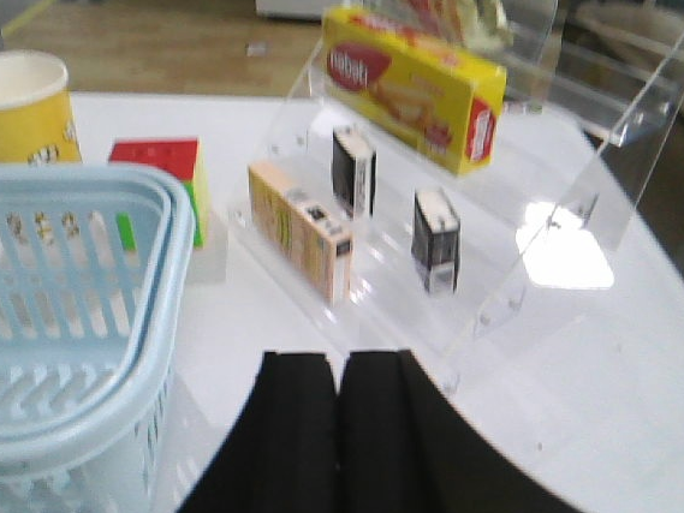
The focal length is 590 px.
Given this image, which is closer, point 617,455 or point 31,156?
point 617,455

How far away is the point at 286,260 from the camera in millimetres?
607

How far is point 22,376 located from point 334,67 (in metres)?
0.386

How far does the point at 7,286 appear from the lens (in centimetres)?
45.4

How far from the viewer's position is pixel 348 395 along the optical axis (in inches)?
3.95

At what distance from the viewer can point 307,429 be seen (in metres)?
0.089

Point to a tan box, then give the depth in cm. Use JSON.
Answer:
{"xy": [301, 232], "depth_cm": 55.3}

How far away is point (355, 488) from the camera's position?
8.0 cm

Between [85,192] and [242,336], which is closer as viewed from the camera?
[85,192]

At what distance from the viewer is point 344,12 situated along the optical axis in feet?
1.762

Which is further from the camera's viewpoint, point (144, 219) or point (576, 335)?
point (576, 335)

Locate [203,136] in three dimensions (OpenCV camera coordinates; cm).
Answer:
(-19.0, -16.6, 80.6)

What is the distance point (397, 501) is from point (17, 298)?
483 mm

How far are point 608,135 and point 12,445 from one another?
0.385 meters

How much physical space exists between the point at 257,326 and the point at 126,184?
0.198 m

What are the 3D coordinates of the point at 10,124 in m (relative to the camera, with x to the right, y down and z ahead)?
(-0.292, -0.116, 0.514)

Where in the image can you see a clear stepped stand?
[523,251]

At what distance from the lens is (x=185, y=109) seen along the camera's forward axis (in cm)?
86.5

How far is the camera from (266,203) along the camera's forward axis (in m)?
0.597
